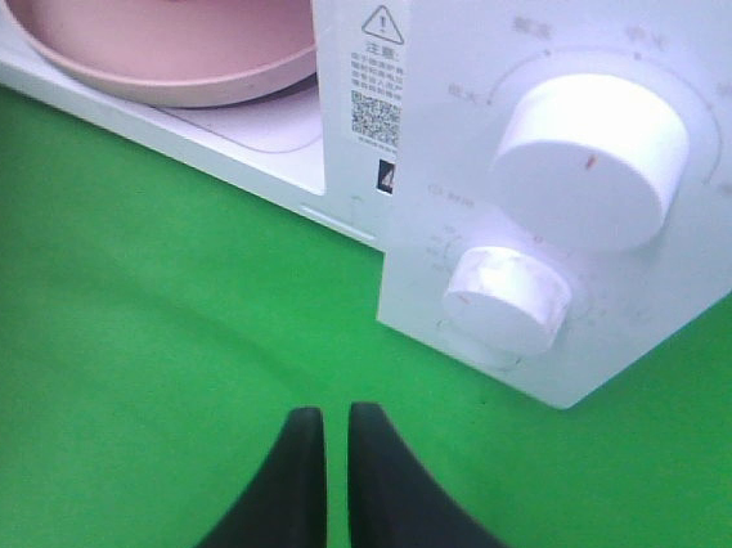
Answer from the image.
A grasp on the round button at pixel (593, 151) requires a jaw opening of about 3.3 cm.
